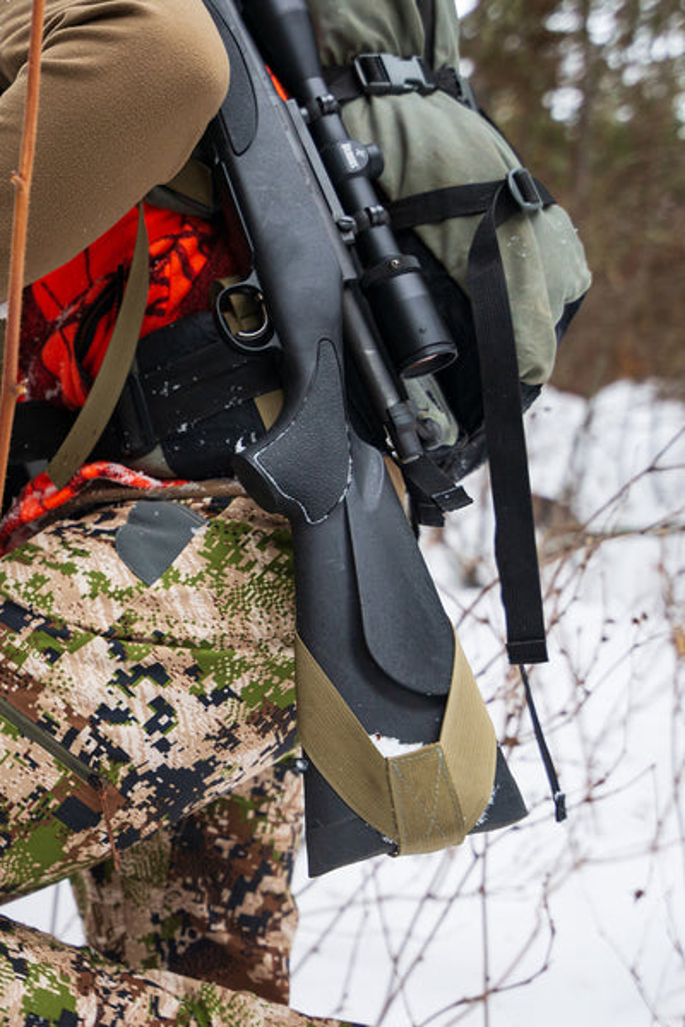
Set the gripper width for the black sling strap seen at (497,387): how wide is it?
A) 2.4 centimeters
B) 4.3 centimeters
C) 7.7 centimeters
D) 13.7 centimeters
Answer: A) 2.4 centimeters
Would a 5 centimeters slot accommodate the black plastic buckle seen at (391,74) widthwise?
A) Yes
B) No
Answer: A) Yes
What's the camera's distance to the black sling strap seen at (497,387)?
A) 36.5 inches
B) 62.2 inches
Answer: A) 36.5 inches
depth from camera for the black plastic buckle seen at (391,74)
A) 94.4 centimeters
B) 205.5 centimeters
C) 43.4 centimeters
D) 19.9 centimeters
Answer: A) 94.4 centimeters
